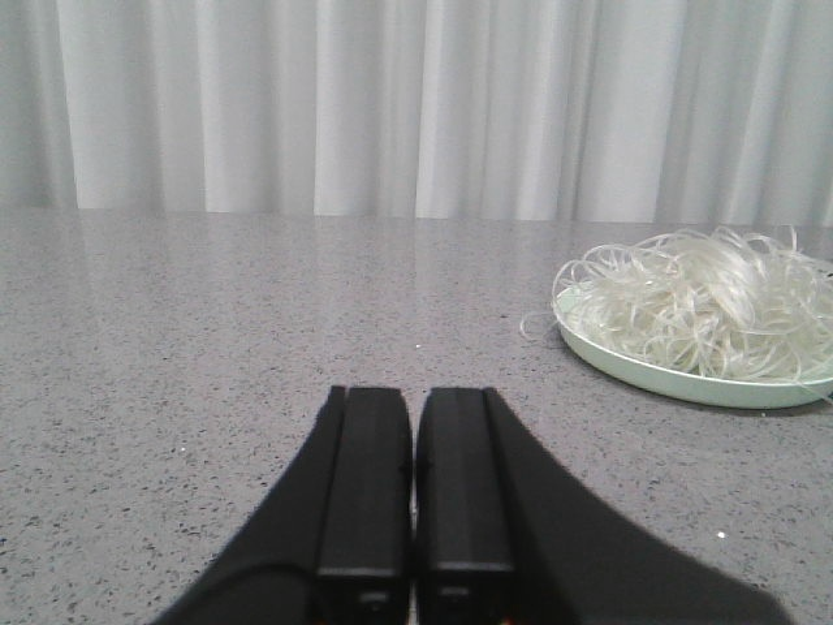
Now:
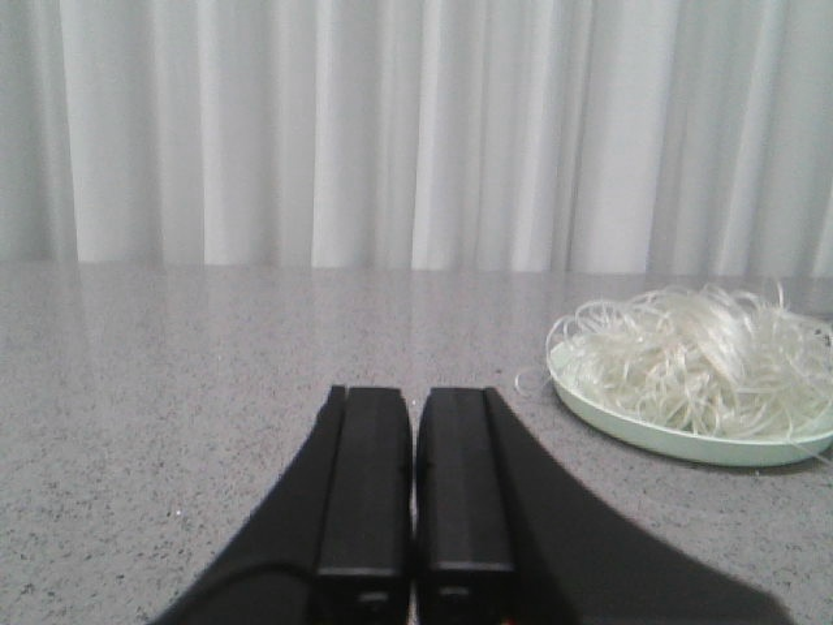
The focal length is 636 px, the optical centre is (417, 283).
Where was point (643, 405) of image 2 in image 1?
[650, 348]
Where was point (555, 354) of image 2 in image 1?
[561, 299]
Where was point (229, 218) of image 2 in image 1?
[230, 164]
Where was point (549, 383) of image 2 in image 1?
[555, 327]
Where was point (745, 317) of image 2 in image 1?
[757, 259]
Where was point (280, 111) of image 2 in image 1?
[280, 52]
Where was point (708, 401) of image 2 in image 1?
[716, 344]
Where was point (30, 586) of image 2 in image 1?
[35, 518]
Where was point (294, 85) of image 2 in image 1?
[295, 25]
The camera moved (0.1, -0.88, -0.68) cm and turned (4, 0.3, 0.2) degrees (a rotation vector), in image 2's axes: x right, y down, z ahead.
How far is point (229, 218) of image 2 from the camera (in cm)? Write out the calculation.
Match in image 1: (230, 164)
Lens distortion: small
Corrected for the turn = (230, 164) rotated by (-4, -0.3, -0.2) degrees = (228, 210)
Shift in y = 210 - 218 = -8 px, too small to triangulate
Depth by eye ≈ 78.7 cm
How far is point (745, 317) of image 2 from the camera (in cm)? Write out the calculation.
Match in image 1: (757, 259)
Lens distortion: small
Corrected for the turn = (757, 259) rotated by (-4, -0.3, -0.2) degrees = (753, 302)
Shift in y = 302 - 317 = -15 px
Pixels from centre = 302 - 283 = 19 px
Depth = (focal length * move down - pixels from centre * move ahead) / shift = (636 * (-0.88) - 19 * (-0.68)) / (-15) = (-559.68 - (-12.92)) / (-15) = -546.76 / (-15) = 36.5 cm
